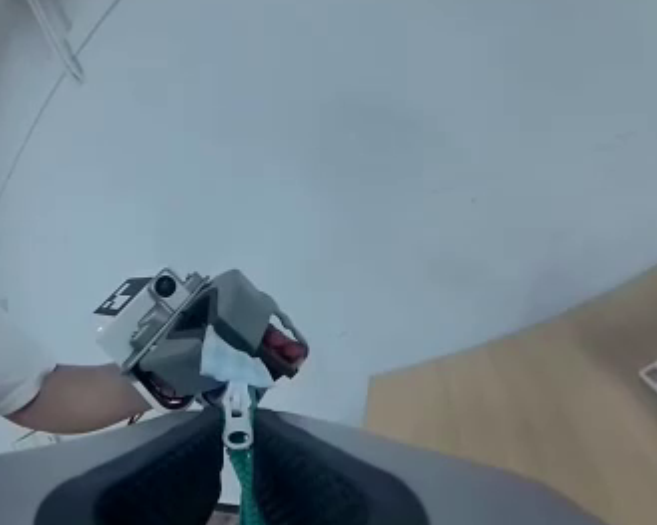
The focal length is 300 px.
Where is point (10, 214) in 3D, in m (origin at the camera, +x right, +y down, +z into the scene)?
(-1.714, -0.281, 1.059)

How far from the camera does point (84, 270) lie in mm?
1014

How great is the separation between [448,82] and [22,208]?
1865 millimetres

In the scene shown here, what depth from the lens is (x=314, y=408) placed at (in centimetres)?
92.5

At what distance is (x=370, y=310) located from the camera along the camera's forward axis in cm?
80.7

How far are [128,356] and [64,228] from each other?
1281 millimetres

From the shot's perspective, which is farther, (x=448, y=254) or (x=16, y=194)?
(x=16, y=194)

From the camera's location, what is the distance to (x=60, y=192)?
93.8 cm

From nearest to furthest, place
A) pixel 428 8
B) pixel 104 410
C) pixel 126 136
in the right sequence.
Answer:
pixel 104 410, pixel 428 8, pixel 126 136

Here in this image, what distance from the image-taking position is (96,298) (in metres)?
1.037

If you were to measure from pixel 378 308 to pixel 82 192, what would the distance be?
1.161 meters

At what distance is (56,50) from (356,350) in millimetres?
1569

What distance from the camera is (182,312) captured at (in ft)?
0.687

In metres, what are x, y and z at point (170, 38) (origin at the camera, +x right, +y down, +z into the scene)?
(-0.433, -0.694, 0.702)

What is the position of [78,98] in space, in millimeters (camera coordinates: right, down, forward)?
(-914, -657, 808)

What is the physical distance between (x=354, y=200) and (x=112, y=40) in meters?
1.001

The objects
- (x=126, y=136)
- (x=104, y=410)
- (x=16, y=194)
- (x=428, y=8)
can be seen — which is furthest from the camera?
(x=16, y=194)

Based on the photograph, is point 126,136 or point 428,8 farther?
point 126,136

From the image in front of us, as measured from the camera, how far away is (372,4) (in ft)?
2.001

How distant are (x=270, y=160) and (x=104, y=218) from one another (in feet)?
2.335

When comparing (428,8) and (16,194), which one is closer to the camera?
(428,8)

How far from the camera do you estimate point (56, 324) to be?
1.173m

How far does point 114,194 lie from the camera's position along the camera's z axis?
883 millimetres
